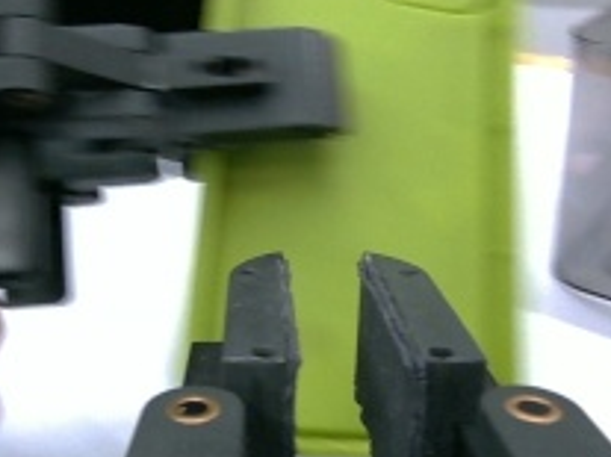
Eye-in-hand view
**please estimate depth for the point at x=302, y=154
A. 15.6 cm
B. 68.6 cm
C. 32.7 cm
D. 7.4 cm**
A

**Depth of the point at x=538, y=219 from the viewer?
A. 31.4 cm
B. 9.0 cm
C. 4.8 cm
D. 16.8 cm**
A

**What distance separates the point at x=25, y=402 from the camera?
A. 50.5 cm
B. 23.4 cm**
B

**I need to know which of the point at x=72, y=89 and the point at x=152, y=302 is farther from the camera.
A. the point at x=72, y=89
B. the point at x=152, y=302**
B

